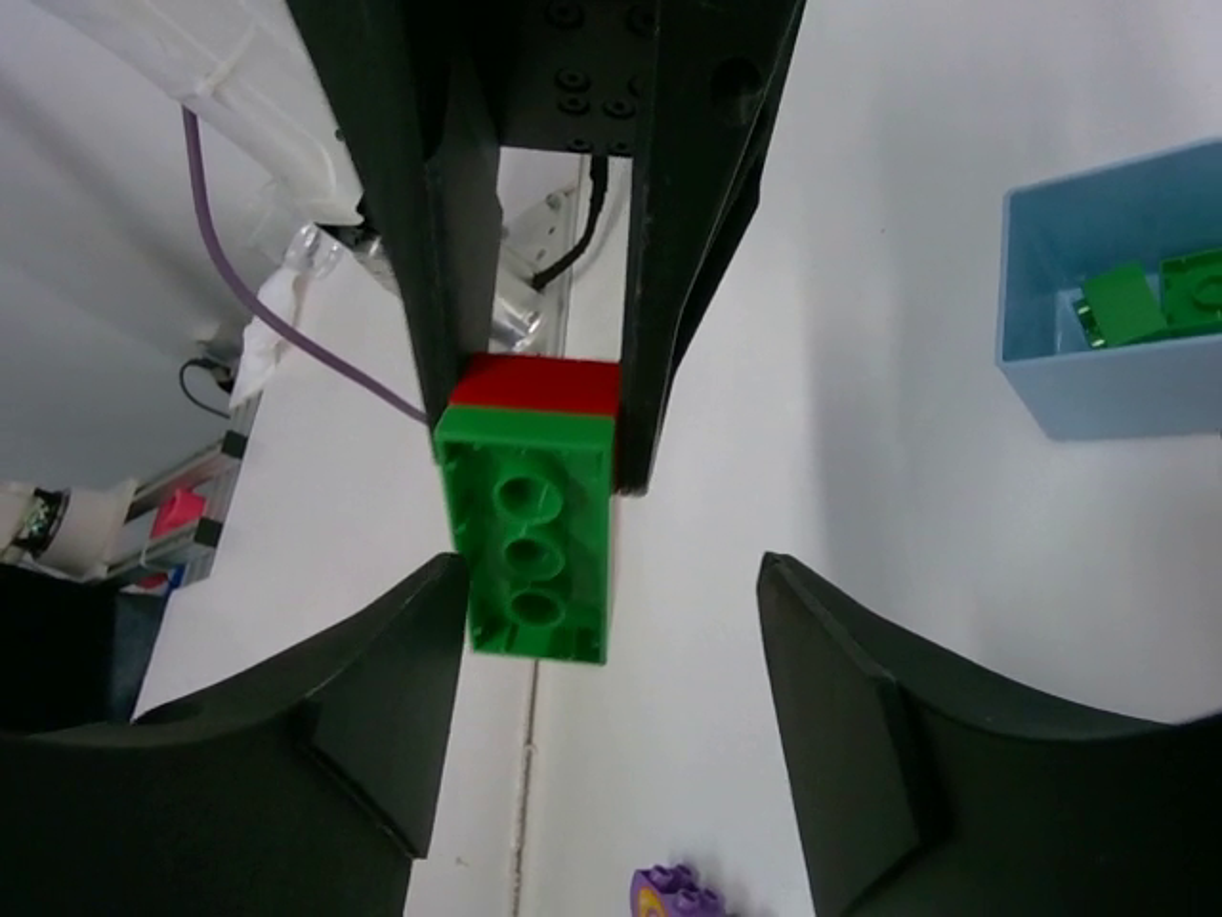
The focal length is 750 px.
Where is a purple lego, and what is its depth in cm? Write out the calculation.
Pixel: (663, 889)
Edge pixels: (631, 890), (713, 890)
Apparent span = 713 − 631 = 82 px
True span ≈ 3.5 cm
Distance from the camera = focal length × true span / apparent span = 750 × 3.5 / 82 = 32.0 cm
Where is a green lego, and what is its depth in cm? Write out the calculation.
Pixel: (527, 482)
Edge pixels: (453, 531), (608, 537)
Apparent span = √((608 − 453)² + (537 − 531)²) = 155 px
True span ≈ 3.0 cm
Distance from the camera = focal length × true span / apparent span = 750 × 3.0 / 155 = 14.5 cm
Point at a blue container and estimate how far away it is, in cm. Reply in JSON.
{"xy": [1075, 228], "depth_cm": 28.1}
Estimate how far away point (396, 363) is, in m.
0.697
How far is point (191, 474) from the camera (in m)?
0.916
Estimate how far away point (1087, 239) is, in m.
0.285
